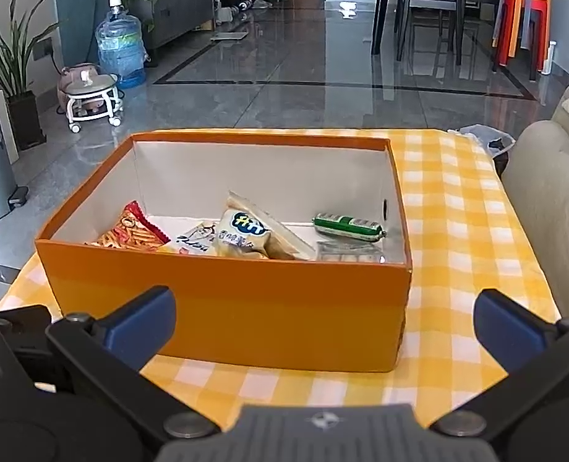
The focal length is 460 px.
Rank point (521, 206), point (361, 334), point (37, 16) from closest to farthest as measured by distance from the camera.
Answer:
point (361, 334) < point (521, 206) < point (37, 16)

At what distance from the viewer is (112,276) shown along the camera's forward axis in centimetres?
34.4

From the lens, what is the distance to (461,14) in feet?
8.44

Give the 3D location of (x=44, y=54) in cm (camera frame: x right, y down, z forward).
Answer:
(-128.4, -88.3, 207.7)

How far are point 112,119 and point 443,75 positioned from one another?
5.970 ft

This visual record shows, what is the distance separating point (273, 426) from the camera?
0.06 meters

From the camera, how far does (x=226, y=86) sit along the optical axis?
2344 millimetres

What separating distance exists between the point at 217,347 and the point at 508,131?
182.8cm

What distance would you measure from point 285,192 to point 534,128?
2.136ft

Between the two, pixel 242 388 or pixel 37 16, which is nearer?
pixel 242 388

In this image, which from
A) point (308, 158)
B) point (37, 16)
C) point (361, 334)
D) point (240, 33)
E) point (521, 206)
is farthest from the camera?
point (240, 33)

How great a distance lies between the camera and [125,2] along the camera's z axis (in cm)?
239.6

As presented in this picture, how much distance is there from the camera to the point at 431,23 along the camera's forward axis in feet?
11.28

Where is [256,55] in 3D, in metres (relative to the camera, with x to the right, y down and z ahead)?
(-0.194, -1.140, 2.898)

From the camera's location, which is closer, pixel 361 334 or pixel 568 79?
pixel 361 334

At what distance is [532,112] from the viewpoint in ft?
6.53

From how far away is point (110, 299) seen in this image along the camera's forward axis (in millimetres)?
361

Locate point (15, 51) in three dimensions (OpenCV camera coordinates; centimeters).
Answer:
(-112.8, -69.7, 157.9)

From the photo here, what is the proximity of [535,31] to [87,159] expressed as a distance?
2502 millimetres

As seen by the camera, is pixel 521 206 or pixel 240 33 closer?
pixel 521 206

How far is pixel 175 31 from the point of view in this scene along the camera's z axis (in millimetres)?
2972

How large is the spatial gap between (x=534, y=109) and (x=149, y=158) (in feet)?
6.97

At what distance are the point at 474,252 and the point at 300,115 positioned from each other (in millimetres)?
1603
